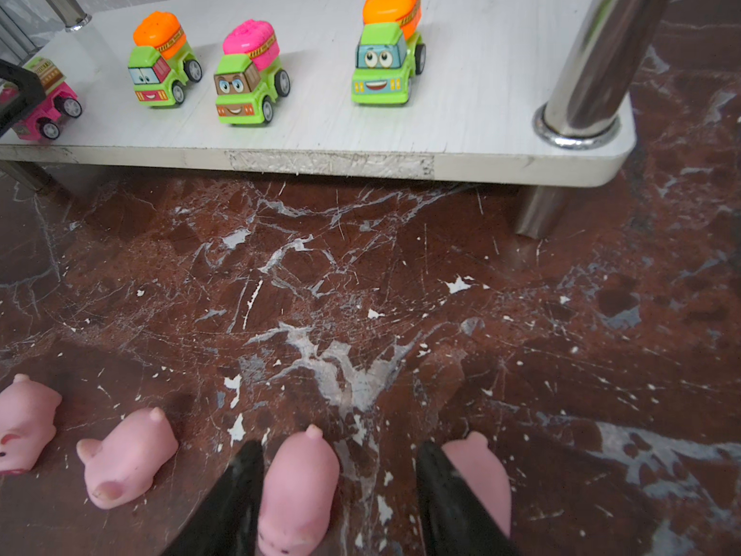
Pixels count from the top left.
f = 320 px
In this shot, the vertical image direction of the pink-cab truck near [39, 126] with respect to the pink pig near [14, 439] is up.
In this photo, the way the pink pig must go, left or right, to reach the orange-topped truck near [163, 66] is right.
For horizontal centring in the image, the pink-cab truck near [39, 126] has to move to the right.
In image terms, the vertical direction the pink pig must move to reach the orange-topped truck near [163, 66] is up.
